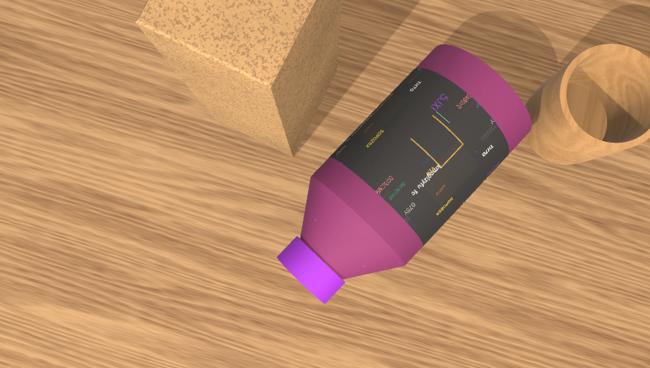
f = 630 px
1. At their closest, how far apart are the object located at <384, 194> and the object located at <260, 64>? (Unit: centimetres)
1.6
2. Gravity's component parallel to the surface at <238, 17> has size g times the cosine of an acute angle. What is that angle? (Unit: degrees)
90
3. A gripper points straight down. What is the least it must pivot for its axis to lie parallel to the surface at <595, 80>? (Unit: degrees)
2
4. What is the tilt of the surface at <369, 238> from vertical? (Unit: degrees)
52
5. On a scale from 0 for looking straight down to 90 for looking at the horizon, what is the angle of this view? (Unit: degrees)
6
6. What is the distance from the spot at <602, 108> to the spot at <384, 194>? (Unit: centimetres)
13.4
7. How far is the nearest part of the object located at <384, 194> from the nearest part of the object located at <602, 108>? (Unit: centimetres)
0.8
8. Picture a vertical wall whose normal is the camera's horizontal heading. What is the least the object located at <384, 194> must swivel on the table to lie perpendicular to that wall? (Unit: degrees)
43
